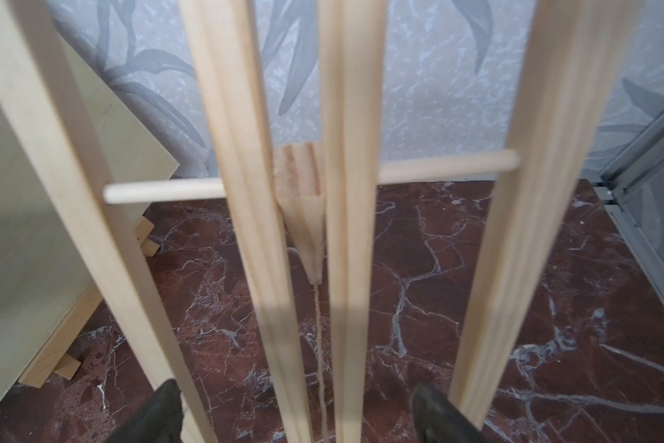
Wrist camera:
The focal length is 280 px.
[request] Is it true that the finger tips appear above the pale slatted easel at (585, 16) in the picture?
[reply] no
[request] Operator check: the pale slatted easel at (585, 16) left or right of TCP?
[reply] right
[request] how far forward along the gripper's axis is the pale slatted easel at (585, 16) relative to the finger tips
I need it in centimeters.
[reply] 1.7 centimeters
